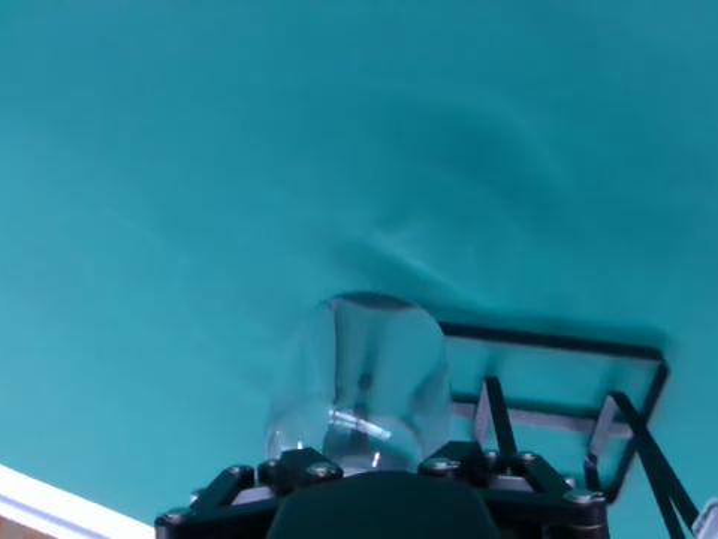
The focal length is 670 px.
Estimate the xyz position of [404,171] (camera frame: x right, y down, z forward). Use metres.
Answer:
(0.024, -0.051, 0.352)

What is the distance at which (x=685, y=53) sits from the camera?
313 millimetres

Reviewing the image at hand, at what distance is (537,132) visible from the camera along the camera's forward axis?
33.7cm

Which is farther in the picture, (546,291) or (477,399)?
(477,399)

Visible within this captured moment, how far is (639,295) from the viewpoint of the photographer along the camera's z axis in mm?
377

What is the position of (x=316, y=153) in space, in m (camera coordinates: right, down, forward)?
(-0.022, -0.060, 0.352)

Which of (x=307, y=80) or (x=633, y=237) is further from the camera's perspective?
(x=633, y=237)

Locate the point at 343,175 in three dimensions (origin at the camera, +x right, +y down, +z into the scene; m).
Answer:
(-0.008, -0.049, 0.357)

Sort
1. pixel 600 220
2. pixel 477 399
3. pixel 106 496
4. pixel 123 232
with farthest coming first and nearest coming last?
pixel 106 496 → pixel 477 399 → pixel 123 232 → pixel 600 220

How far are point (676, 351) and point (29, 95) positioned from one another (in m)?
0.381

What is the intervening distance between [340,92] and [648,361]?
9.11 inches

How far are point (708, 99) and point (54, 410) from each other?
43.0 cm

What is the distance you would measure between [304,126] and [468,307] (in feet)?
0.454

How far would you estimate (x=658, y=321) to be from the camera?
1.260 feet

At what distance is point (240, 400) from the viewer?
1.445 feet

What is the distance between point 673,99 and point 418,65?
12.5 centimetres

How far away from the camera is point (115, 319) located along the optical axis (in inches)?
16.32

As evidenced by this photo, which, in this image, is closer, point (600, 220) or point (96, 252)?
point (600, 220)

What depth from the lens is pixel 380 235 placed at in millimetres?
371

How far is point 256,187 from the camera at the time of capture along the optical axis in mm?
364

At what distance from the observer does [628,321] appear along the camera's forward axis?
38.5cm

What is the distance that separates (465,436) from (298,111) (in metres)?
0.228

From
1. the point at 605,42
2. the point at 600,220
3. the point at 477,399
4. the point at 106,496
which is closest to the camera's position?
the point at 605,42
